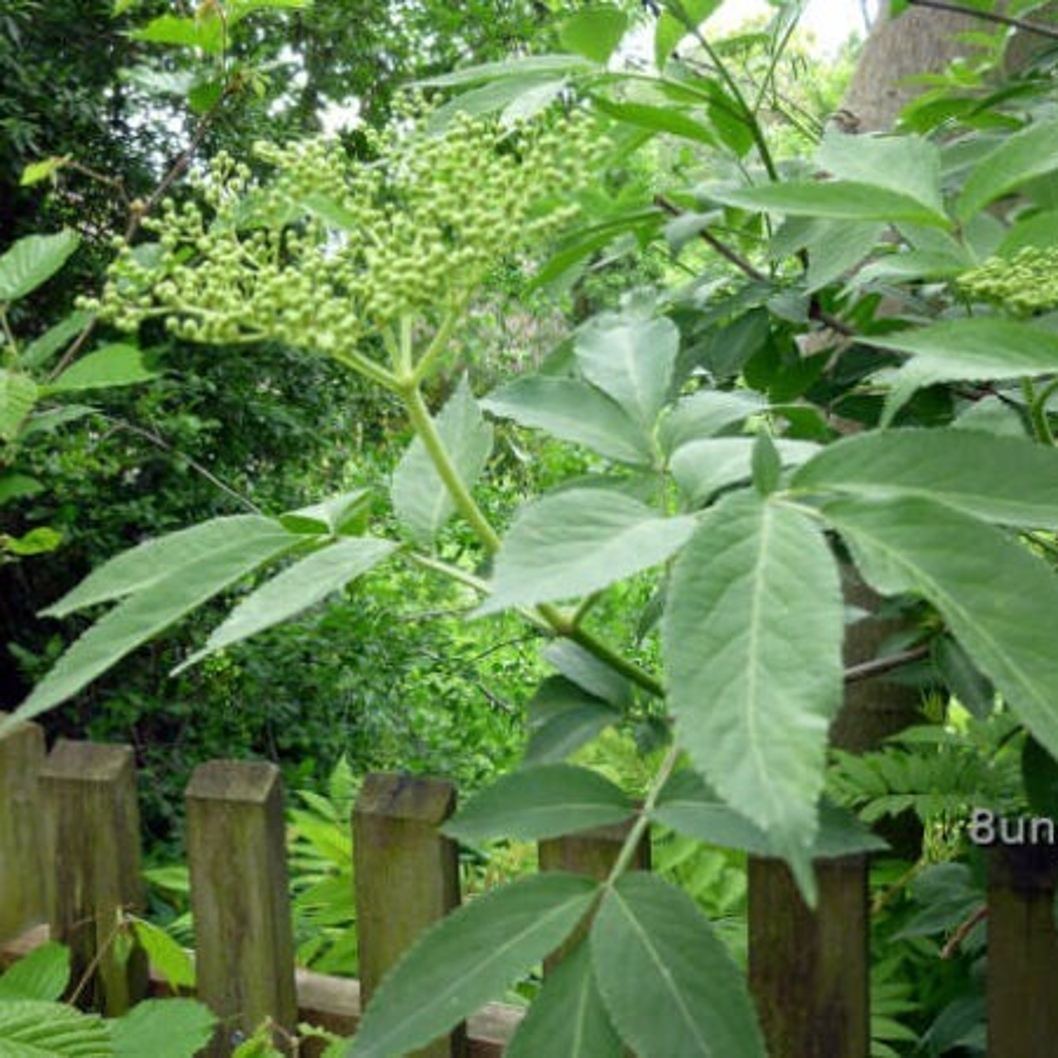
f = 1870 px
Operator: How far away from the viewer does the umbel of buds at <349, 231> sit? A rough figure will do. Spell it out.
Robot: twenty-six inches
Operator: For this photo, is the drooping leaf at <1026, 650> or the spot at pixel <424, 285> closer to the camera?
Robot: the drooping leaf at <1026, 650>
Operator: The spot at pixel <720, 628> is how far from the camera? A rough figure will do. Spell it out.
Robot: nineteen inches
